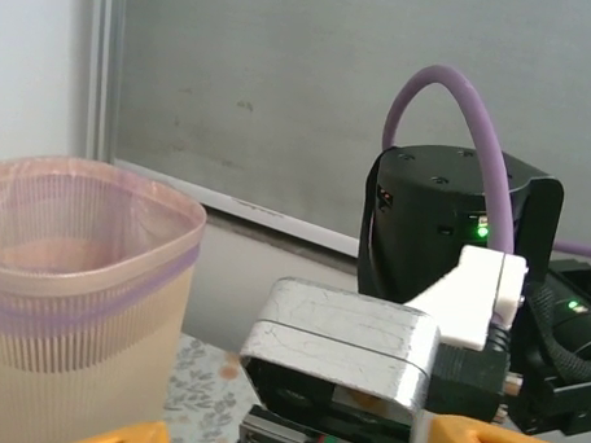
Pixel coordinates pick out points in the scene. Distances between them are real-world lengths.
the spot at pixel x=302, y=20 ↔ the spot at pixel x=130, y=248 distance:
40 centimeters
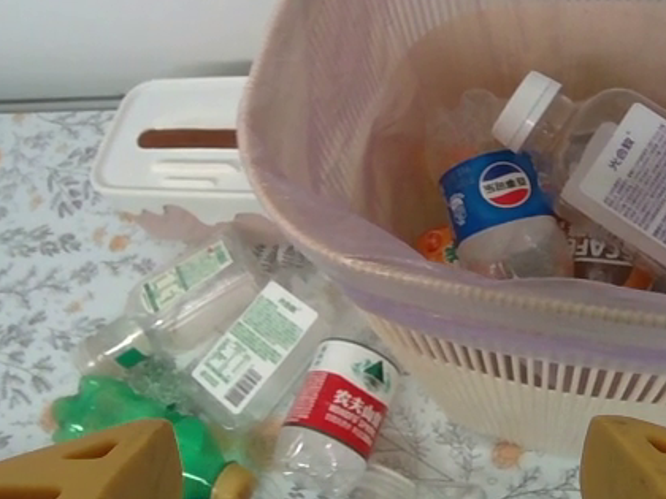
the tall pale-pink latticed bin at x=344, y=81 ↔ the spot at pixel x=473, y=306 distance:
17 centimeters
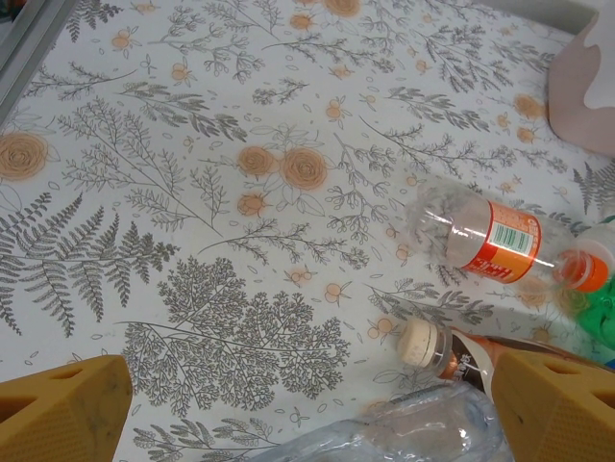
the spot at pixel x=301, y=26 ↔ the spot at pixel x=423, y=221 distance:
23 centimeters
